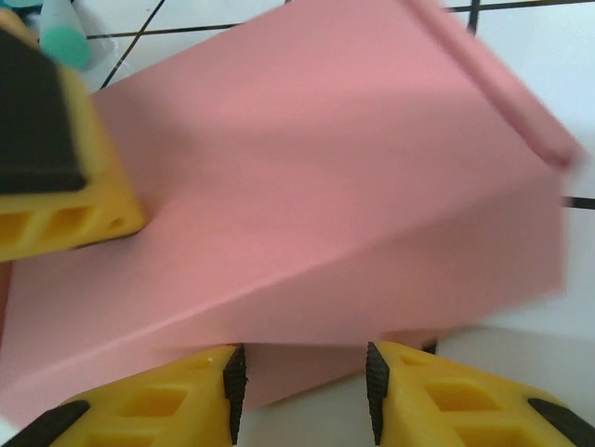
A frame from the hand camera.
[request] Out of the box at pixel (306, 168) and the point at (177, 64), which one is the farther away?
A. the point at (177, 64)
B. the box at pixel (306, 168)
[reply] A.
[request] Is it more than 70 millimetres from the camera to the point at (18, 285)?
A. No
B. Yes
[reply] B.
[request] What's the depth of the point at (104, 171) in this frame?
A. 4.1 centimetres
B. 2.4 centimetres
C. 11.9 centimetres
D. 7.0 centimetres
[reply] D.
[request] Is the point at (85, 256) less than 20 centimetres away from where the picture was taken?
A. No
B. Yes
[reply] B.
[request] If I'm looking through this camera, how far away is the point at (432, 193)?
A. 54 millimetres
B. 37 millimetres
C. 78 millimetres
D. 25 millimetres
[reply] C.
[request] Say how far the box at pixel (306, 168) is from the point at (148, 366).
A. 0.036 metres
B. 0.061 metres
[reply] B.
